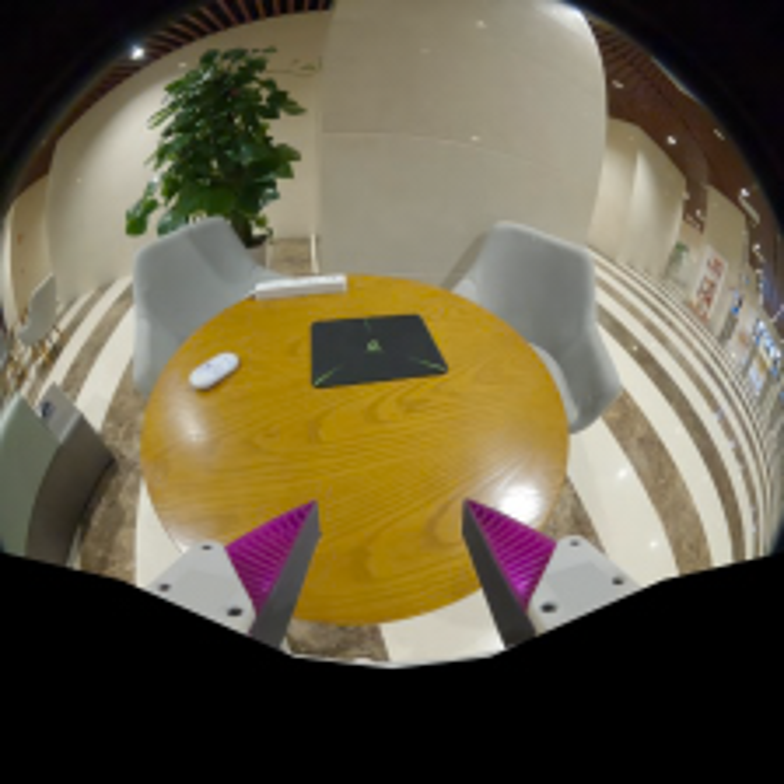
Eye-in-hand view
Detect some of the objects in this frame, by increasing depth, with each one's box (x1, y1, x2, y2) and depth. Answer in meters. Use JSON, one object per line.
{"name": "white computer mouse", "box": [189, 354, 238, 388], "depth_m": 0.492}
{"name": "black mouse pad", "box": [312, 315, 448, 388], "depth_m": 0.579}
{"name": "white rectangular box", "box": [252, 273, 346, 301], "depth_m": 0.716}
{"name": "gray chair", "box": [133, 217, 280, 396], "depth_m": 1.023}
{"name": "gray chair", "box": [455, 220, 620, 434], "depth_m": 1.129}

